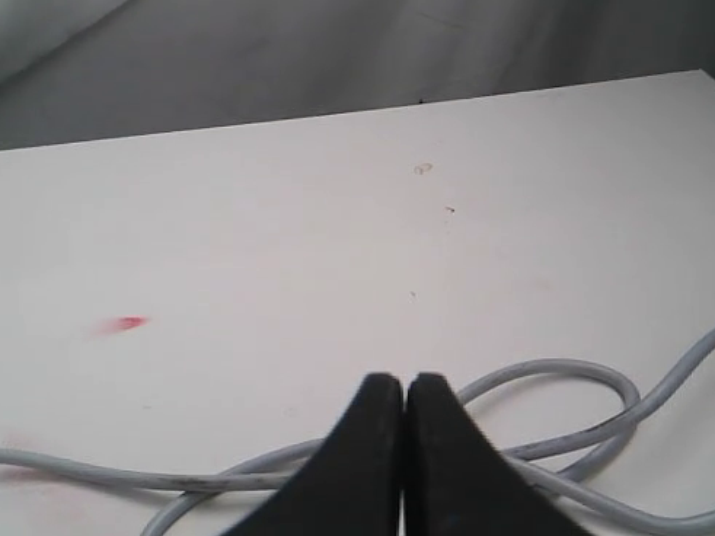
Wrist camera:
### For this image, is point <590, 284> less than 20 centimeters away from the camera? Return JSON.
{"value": false}

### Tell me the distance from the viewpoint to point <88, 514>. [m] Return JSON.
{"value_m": 0.336}

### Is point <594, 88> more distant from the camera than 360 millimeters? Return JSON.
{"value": true}

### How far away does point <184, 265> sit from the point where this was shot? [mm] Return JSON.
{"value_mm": 493}

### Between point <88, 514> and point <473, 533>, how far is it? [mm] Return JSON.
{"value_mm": 311}

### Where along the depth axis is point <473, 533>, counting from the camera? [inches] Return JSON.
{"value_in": 2.7}

